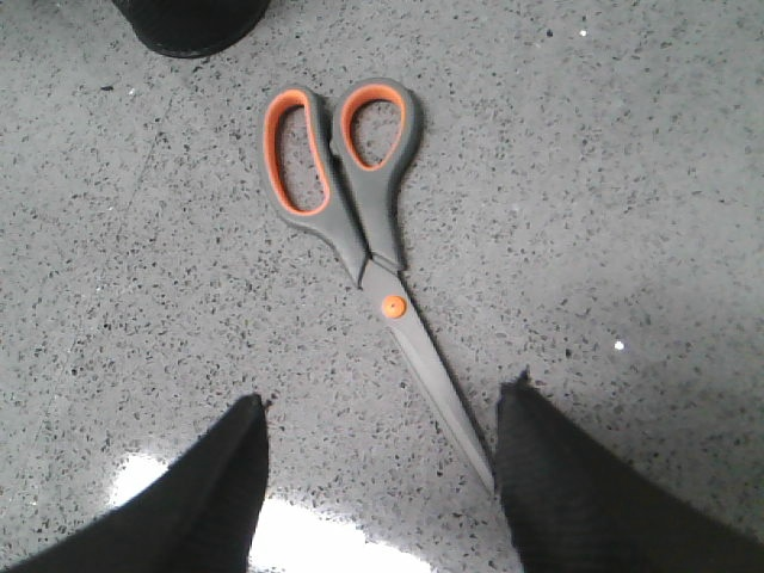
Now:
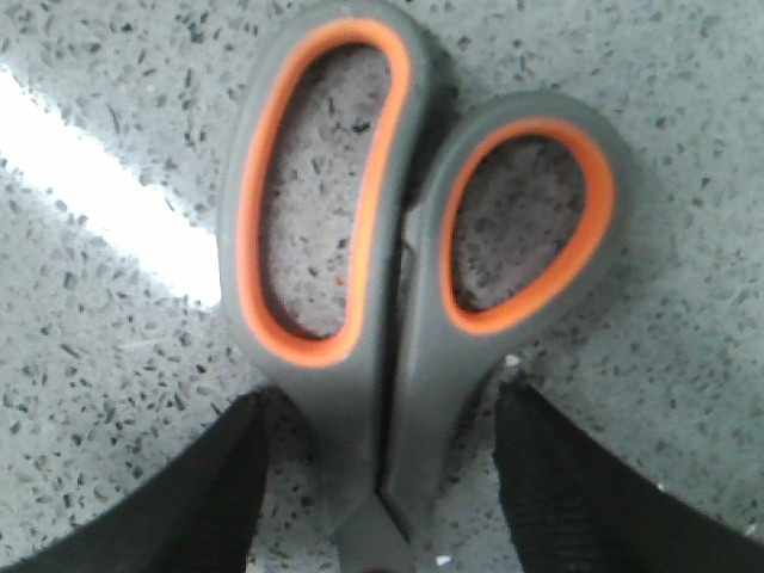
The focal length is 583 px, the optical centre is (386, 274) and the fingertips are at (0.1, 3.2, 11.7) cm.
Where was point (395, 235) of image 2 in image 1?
[329, 155]
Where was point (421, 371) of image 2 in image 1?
[360, 192]
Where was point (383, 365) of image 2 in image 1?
[347, 203]
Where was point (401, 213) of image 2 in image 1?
[328, 147]
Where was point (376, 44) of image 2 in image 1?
[295, 99]
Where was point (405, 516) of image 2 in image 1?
[388, 260]
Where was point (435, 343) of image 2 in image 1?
[360, 180]
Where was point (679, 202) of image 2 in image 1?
[444, 96]
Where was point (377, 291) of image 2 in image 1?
[331, 175]
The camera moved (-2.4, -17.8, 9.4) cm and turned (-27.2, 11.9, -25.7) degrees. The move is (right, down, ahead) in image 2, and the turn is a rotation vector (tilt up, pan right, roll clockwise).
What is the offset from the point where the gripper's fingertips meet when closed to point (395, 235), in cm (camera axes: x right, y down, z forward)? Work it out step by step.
In image 1: (329, 155)
Lens distortion: small
Corrected for the turn = (329, 155) rotated by (27.2, -11.9, 25.7) degrees = (324, -247)
Shift in y = -247 − 235 = -482 px
Pixels from centre = -247 − 274 = -521 px
Depth = (focal length × move down − pixels from centre × move ahead) ÷ shift = (583 × (-17.8) − (-521) × 9.4) ÷ (-482) = (-10377.4 − (-4897.4)) ÷ (-482) = -5480 ÷ (-482) = 11.4 cm
Right of the camera = (x − centre x) × depth ÷ focal length = (395 − 386) × 11.4 ÷ 583 = 0.2 cm
Down from the camera = (y − centre y) × depth ÷ focal length = (235 − 274) × 11.4 ÷ 583 = -0.8 cm
From the fingertips = (right, down, depth) − fingertips = (0.2, -0.8, 11.4) − (0.1, 3.2, 11.7) = (0.1, -4.0, -0.3) cm
If I closed now, would that point be between the fingertips? no
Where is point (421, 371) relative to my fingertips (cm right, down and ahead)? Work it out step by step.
In image 1: (360, 192)
Lens distortion: small
Corrected for the turn = (360, 192) rotated by (27.2, -11.9, 25.7) degrees = (340, -170)
Shift in y = -170 − 371 = -541 px
Pixels from centre = -170 − 274 = -444 px
Depth = (focal length × move down − pixels from centre × move ahead) ÷ shift = (583 × (-17.8) − (-444) × 9.4) ÷ (-541) = (-10377.4 − (-4173.6)) ÷ (-541) = -6203.8 ÷ (-541) = 11.5 cm
Right of the camera = (x − centre x) × depth ÷ focal length = (421 − 386) × 11.5 ÷ 583 = 0.7 cm
Down from the camera = (y − centre y) × depth ÷ focal length = (371 − 274) × 11.5 ÷ 583 = 1.9 cm
From the fingertips = (right, down, depth) − fingertips = (0.7, 1.9, 11.5) − (0.1, 3.2, 11.7) = (0.6, -1.3, -0.2) cm
If I closed now, would that point be between the fingertips? maybe
